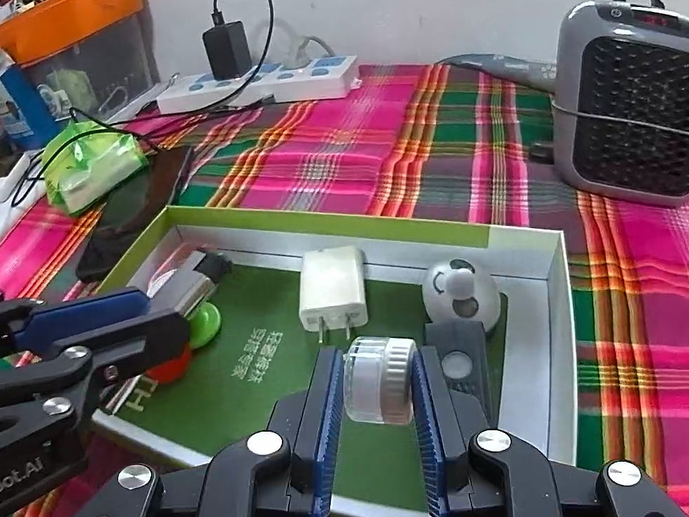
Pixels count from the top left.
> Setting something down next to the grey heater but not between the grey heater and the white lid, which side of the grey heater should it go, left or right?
right
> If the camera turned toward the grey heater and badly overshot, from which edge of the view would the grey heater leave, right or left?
left
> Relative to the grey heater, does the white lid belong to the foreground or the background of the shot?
the foreground
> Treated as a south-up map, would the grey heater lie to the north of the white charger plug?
no
